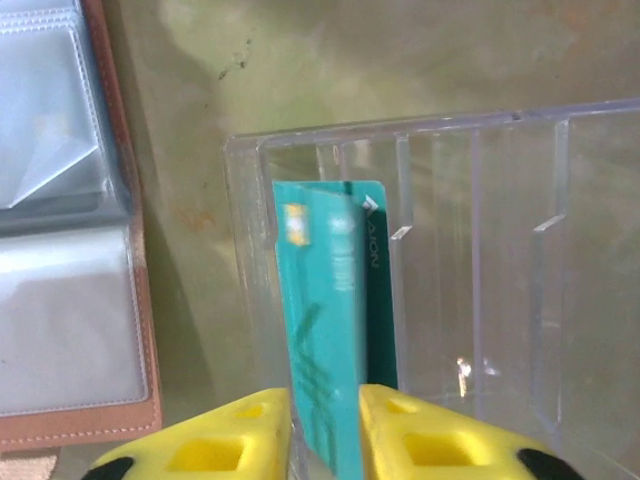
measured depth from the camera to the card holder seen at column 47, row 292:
0.144 meters
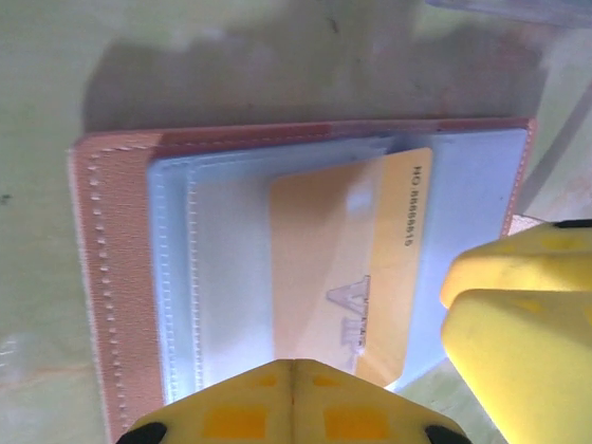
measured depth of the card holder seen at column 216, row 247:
0.095 meters
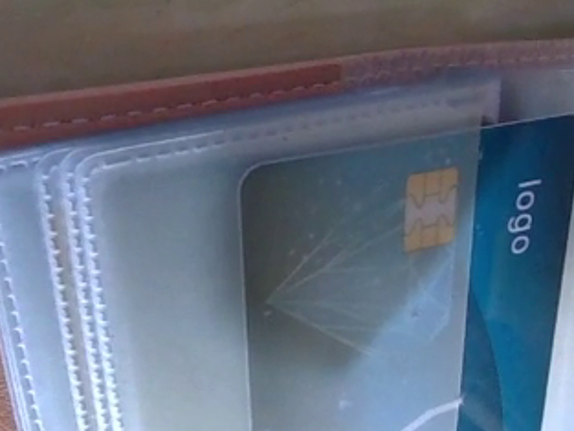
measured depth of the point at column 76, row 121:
0.080 meters
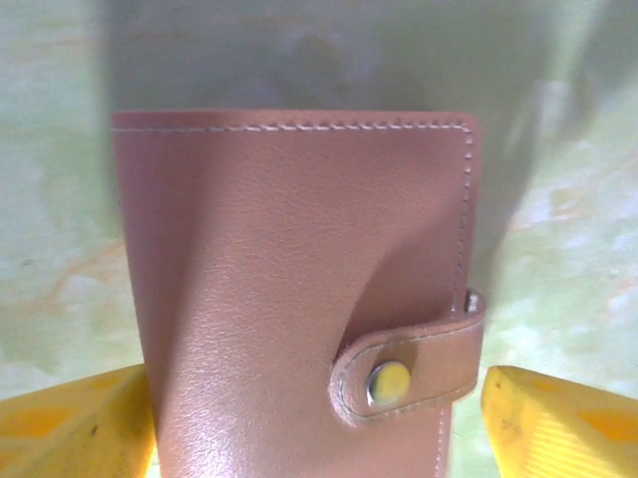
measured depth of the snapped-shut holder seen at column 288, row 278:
0.071 meters
